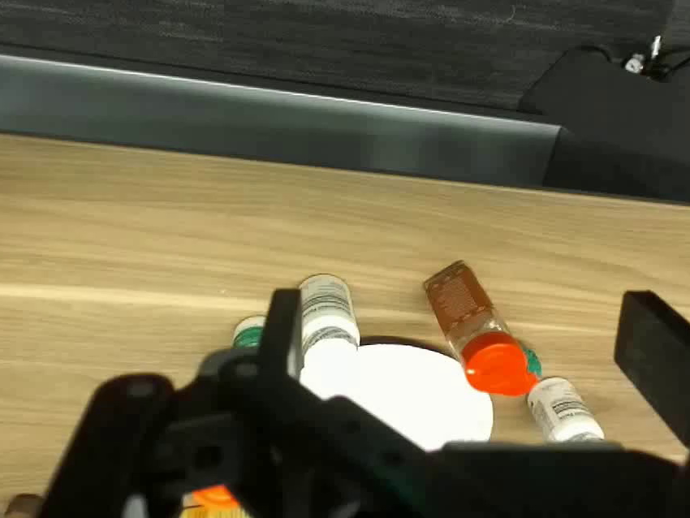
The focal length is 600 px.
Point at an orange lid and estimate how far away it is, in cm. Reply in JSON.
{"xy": [493, 354], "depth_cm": 40.5}
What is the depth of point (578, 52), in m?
1.49
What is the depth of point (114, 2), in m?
1.36
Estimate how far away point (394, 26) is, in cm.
143.9
